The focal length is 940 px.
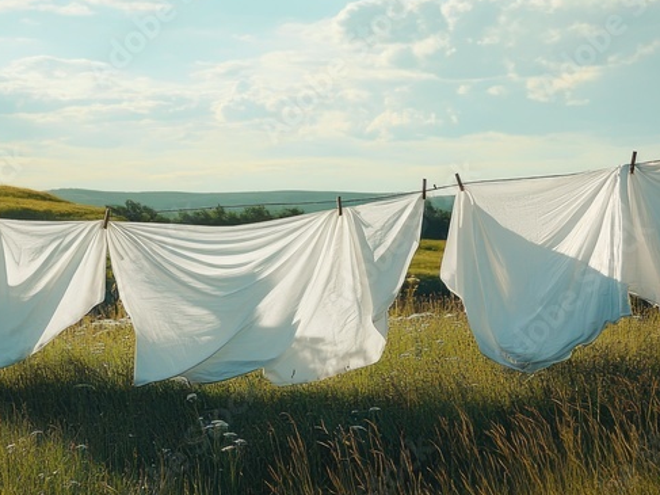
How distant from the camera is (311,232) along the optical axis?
9.80 metres

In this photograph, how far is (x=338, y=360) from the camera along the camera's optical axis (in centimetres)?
954

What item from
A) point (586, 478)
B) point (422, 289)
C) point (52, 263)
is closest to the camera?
point (586, 478)

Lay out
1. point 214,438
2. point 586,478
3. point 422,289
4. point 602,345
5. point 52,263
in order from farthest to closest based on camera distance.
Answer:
point 422,289, point 602,345, point 52,263, point 214,438, point 586,478

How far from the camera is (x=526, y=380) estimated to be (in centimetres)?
1020

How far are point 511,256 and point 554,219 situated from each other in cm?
67

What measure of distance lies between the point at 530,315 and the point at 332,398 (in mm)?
2195

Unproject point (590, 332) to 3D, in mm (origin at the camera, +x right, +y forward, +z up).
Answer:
(2610, 9804, -856)

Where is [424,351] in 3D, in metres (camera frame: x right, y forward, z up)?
(1.16, 11.88, -1.29)

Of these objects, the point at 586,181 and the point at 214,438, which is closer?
the point at 214,438

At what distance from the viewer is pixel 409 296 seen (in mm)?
17006

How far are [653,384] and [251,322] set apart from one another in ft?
13.1

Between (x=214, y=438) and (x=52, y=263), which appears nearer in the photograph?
(x=214, y=438)

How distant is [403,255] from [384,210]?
499 mm

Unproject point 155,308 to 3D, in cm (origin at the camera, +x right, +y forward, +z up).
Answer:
(-179, 953, -63)

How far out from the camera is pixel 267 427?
909 cm

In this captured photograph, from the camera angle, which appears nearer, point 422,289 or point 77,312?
point 77,312

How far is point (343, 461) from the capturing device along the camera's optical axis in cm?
837

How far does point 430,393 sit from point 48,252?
14.3 feet

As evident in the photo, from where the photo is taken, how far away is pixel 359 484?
8.09 metres

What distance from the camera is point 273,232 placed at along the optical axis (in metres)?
9.82

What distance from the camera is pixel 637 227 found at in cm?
1043

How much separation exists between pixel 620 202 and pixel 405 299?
31.2 ft
